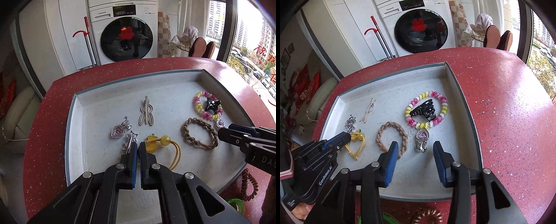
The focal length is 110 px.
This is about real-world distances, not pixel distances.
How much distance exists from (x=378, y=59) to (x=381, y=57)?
4.7 centimetres

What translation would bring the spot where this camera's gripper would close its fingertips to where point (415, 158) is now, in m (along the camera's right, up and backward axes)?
(-0.001, -0.019, -0.005)

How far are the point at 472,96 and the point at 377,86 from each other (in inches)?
7.78

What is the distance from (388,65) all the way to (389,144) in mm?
270

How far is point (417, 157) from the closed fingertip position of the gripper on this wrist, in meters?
0.018

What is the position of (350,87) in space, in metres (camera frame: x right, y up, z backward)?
(-0.229, 0.107, -0.318)

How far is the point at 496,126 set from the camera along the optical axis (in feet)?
0.415

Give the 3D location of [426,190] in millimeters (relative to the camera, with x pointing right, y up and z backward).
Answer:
(15, -90, -109)

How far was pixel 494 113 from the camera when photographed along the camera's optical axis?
0.450ft

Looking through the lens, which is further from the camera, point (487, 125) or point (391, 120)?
point (391, 120)

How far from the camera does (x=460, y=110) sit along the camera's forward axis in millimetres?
138

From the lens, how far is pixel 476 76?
0.613 ft

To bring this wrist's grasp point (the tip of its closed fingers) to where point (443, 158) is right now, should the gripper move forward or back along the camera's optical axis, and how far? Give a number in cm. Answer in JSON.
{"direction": "back", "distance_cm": 4.4}

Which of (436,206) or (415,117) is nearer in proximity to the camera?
(436,206)

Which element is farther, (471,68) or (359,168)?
(471,68)

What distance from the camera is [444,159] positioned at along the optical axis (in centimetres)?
8.4

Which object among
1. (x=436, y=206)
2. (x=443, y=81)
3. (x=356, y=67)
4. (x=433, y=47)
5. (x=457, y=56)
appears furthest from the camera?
(x=433, y=47)

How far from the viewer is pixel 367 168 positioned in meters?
0.070

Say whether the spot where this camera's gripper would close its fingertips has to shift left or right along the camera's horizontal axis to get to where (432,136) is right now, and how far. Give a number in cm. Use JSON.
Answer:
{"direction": "right", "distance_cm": 2.2}

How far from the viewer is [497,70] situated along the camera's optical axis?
0.596 ft

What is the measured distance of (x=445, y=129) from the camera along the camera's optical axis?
145 millimetres

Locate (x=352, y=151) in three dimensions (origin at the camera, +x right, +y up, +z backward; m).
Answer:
(-0.116, -0.063, -0.167)

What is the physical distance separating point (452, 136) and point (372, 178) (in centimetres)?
11.2

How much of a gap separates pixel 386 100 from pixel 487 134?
0.193 metres

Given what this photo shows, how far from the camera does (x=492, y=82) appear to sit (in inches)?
6.63

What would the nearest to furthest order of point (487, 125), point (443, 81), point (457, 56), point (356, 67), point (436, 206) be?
point (436, 206) → point (487, 125) → point (443, 81) → point (457, 56) → point (356, 67)

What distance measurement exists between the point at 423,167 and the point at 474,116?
0.105 meters
